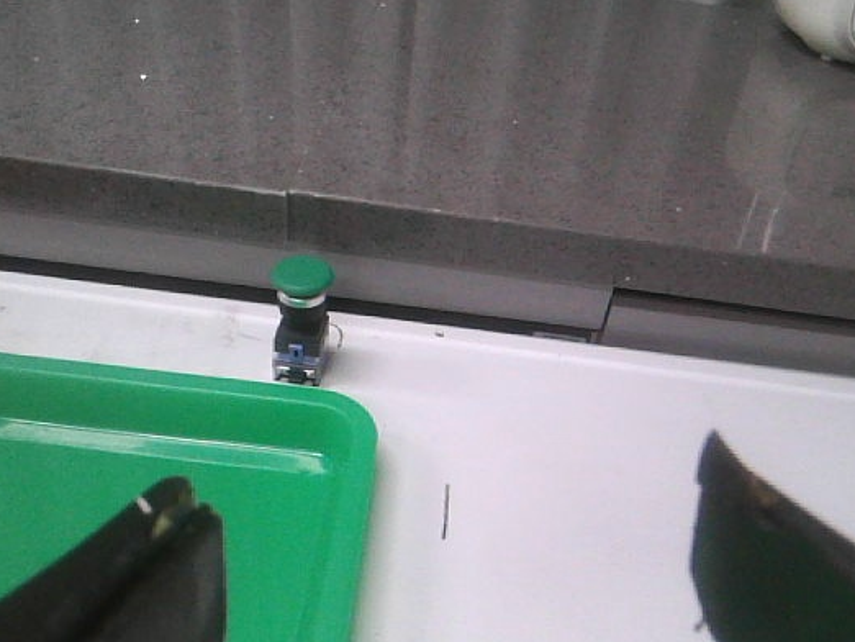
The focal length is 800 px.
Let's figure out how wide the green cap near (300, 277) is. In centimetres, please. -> 3.7 centimetres
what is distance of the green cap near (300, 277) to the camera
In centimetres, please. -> 48.1 centimetres
